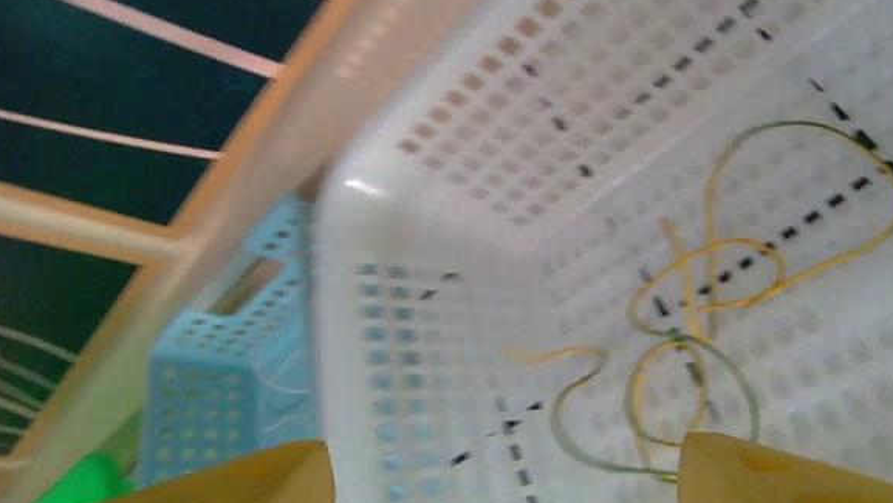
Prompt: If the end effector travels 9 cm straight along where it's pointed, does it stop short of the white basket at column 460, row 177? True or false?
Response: True

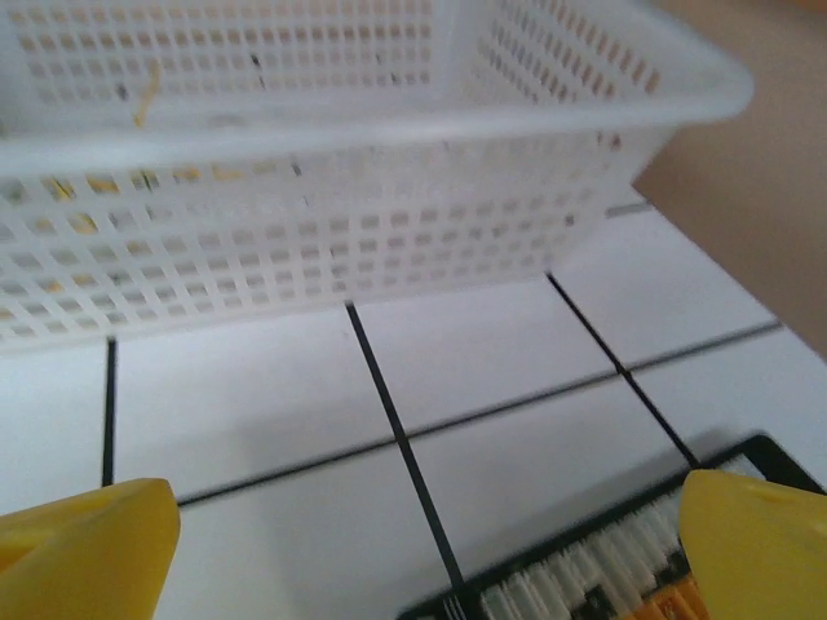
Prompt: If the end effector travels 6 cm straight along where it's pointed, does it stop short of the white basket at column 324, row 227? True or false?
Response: True

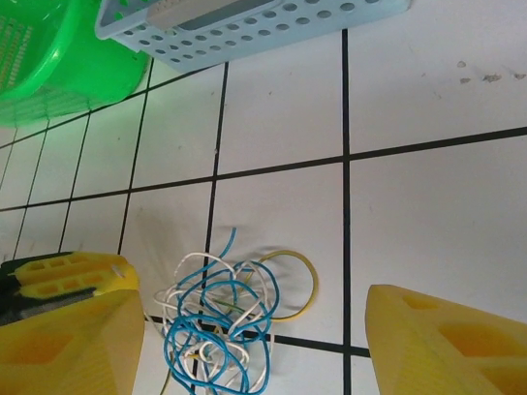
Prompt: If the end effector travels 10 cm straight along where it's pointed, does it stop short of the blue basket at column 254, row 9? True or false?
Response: True

